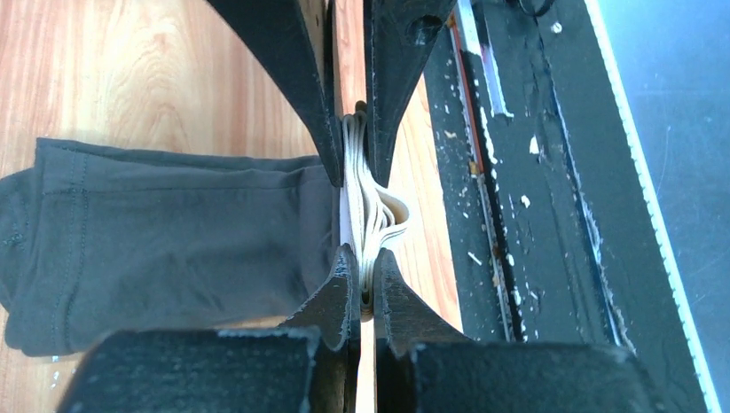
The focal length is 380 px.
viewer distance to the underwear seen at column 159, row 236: 7.8 in
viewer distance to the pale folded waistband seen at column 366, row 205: 5.6 in
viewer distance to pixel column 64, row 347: 6.9 in
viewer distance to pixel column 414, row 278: 9.0 in
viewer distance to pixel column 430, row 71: 11.6 in
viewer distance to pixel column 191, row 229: 7.9 in
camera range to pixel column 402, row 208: 5.7 in
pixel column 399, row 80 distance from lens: 4.2 in
